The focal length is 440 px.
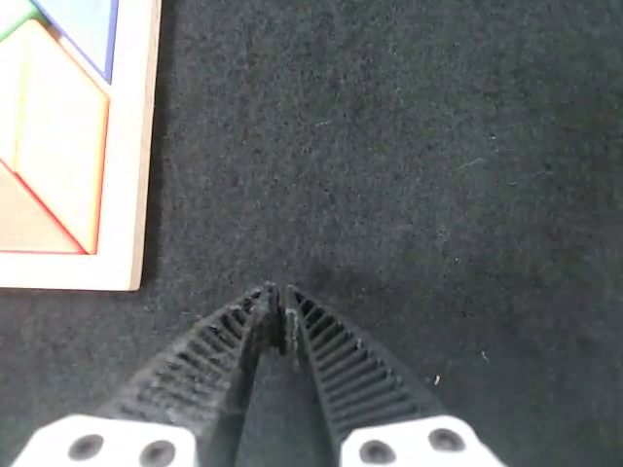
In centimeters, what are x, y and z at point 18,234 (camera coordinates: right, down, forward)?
(-8.5, 0.2, 13.1)

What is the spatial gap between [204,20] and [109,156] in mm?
54

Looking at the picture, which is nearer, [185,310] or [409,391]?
[409,391]

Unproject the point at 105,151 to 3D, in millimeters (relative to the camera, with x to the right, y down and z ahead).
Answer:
(-61, -23, 135)

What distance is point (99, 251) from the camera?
131mm

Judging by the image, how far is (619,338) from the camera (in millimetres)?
135

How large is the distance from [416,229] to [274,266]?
0.152ft

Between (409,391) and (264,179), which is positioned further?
(264,179)

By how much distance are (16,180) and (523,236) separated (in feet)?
0.513

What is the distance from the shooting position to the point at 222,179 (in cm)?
14.0

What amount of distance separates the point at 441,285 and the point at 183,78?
10.5 cm

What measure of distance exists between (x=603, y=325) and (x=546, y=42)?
92 mm

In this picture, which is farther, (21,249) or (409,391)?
(21,249)

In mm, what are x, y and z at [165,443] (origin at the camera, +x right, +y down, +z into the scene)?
(-23, 36, 73)

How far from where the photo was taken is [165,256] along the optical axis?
0.139 meters

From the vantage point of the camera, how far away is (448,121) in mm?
143

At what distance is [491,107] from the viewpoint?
14.3 centimetres

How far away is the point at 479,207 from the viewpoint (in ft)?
0.461

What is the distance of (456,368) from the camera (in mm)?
136

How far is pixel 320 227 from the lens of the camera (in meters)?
0.140

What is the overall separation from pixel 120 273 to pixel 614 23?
0.176 metres
